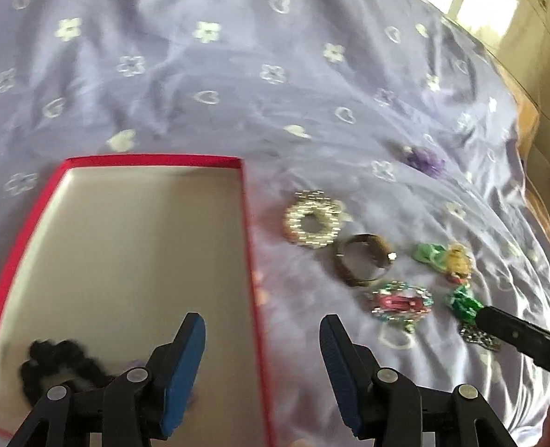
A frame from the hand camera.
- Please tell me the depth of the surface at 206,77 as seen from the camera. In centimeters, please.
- 41.9 centimeters or so.
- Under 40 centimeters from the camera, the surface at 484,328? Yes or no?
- Yes.
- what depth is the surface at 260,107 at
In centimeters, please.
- Maybe 41.6 centimeters.
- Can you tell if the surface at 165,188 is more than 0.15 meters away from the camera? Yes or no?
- Yes.
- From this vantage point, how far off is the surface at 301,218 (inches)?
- About 11.7 inches from the camera.
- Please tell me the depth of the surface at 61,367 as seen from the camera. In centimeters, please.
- Close to 13.3 centimeters.
